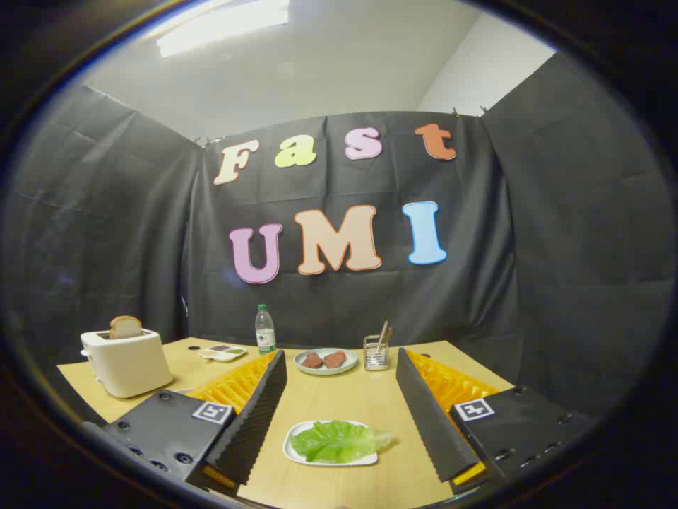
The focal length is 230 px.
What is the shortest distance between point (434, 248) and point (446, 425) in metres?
1.040

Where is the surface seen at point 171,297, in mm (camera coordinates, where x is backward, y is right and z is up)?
(-1040, -953, -263)

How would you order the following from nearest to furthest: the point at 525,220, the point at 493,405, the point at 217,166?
the point at 493,405
the point at 525,220
the point at 217,166

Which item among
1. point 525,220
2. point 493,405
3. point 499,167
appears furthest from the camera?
point 499,167

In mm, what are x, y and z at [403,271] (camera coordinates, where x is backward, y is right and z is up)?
(-1027, 295, -89)

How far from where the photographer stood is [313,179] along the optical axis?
1159 mm

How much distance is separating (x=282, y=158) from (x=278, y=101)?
4.114 feet

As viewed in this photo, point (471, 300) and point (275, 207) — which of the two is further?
point (275, 207)

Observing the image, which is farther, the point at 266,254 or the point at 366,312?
the point at 266,254

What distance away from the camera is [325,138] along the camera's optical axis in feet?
3.894

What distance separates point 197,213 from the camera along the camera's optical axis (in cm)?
122.8

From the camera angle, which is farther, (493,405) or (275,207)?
(275,207)

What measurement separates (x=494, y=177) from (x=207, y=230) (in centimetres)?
162.7

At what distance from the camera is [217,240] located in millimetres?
1193

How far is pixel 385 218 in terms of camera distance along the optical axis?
3.530 ft

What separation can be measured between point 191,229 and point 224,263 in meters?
0.355

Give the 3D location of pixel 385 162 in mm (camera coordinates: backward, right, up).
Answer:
(-1113, 242, 553)

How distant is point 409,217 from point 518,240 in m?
0.575

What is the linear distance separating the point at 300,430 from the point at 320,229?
3.157ft

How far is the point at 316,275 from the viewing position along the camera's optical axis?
1090mm

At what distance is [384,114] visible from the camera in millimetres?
1160

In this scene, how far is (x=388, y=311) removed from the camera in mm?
1013

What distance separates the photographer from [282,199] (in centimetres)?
117.3
